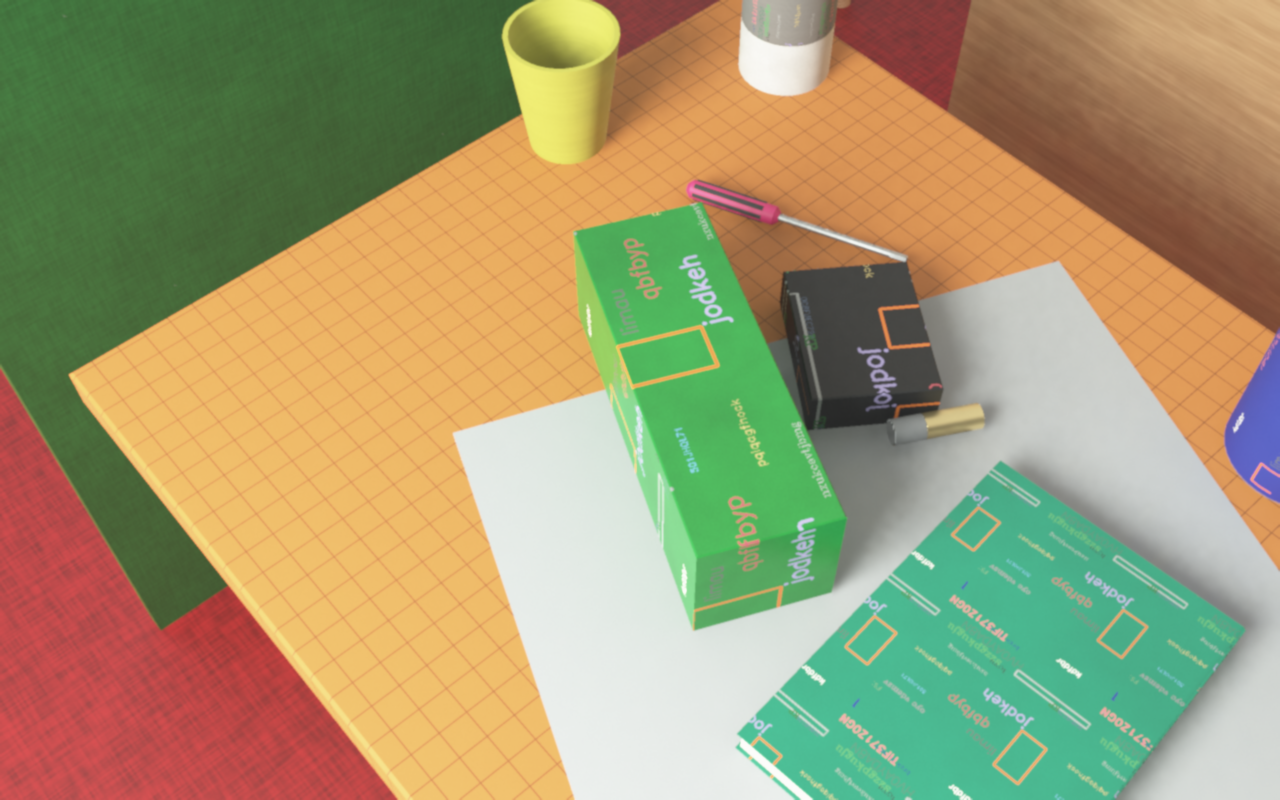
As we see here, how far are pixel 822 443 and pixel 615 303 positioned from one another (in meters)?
0.136

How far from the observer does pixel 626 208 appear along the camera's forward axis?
33.96 inches

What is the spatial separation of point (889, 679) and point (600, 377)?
23.6 cm

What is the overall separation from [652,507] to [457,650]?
0.121m

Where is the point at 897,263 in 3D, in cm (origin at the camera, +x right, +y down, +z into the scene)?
(14.5, -7.7, 79.6)

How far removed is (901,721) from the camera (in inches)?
25.39

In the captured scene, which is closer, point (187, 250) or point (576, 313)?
point (576, 313)

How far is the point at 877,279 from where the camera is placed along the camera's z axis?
789 millimetres

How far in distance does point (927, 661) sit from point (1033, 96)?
741 mm

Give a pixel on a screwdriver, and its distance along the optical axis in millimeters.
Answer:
[770, 214], 844 millimeters

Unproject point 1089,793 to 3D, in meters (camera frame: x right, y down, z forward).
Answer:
(0.198, 0.174, 0.624)

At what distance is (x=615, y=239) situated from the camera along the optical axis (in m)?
0.750

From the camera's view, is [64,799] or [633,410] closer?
[633,410]

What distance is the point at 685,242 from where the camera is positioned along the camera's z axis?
0.748 m

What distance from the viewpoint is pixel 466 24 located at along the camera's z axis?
1.169 metres

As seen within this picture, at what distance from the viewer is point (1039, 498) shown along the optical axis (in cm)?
71.6

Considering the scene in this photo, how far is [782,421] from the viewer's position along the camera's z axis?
26.69 inches

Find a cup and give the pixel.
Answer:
(569, 94)

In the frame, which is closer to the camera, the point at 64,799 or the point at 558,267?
the point at 558,267
